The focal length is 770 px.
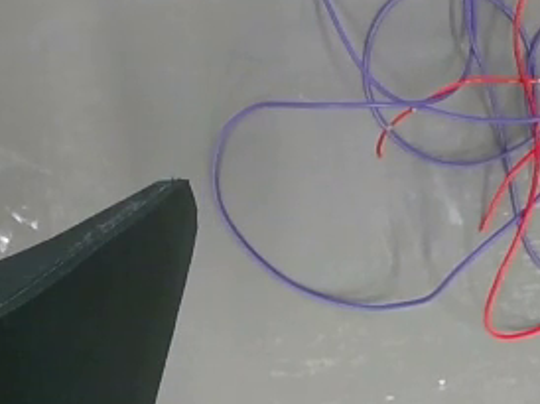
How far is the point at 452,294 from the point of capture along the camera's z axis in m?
0.31

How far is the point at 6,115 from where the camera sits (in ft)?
0.99

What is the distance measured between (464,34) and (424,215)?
0.240 feet

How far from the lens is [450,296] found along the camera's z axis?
306mm

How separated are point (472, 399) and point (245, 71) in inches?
6.22

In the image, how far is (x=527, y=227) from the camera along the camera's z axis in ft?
0.99

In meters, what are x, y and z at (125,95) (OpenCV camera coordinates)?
(-0.053, -0.040, 0.299)

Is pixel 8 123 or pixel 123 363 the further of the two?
pixel 8 123

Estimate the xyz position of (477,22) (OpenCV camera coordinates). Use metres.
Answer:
(0.081, -0.070, 0.290)

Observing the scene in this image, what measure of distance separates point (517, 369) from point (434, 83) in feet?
0.39

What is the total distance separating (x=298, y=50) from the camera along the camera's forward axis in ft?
0.97

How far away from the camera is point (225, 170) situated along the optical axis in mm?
302

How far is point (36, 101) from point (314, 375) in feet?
0.48

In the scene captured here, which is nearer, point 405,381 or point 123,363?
point 123,363

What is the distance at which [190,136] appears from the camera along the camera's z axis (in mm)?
300

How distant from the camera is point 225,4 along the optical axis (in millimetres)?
293

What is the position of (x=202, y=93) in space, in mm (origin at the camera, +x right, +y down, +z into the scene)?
(-25, -41, 298)

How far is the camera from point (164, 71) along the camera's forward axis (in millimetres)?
297

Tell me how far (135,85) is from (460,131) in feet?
0.41

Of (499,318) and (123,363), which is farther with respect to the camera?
(499,318)

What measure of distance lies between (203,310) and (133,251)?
185mm
